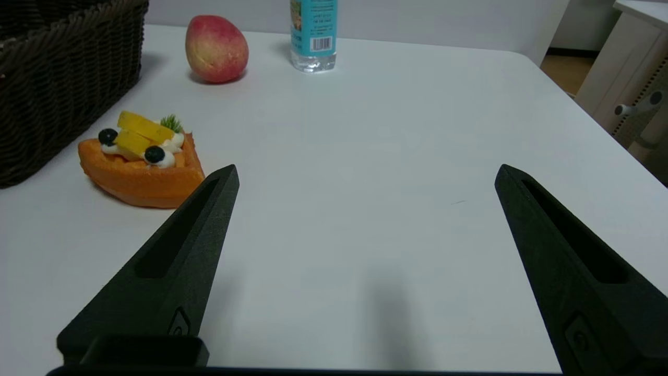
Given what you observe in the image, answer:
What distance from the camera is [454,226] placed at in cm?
27.0

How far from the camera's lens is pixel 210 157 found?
0.316m

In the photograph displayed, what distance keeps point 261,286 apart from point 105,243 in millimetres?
115

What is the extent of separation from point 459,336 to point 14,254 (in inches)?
11.37

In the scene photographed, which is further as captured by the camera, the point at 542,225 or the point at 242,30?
the point at 242,30

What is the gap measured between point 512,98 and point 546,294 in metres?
0.446

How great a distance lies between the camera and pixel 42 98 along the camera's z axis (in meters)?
0.265

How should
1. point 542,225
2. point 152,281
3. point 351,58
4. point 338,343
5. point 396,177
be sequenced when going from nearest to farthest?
point 152,281, point 542,225, point 338,343, point 396,177, point 351,58

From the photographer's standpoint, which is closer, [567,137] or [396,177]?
[396,177]

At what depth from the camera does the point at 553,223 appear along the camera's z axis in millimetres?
95

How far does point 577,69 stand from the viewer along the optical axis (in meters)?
2.630

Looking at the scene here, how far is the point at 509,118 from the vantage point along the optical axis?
1.378ft

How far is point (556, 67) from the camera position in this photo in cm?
263.8

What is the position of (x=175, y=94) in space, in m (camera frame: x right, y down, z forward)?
(-0.194, -0.117, 0.407)

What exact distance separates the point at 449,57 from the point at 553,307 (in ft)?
1.853

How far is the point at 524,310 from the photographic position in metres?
0.217

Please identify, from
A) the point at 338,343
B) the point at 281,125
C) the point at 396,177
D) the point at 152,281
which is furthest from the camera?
the point at 281,125

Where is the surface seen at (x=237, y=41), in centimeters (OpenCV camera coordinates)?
(-12.2, -18.6, 41.7)

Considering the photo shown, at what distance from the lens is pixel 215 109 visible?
38.5cm

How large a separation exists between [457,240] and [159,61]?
0.463 meters

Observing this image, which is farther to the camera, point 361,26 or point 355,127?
point 361,26

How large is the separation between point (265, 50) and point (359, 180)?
344 mm

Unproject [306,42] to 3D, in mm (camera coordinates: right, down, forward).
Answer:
(-40, -201, 455)
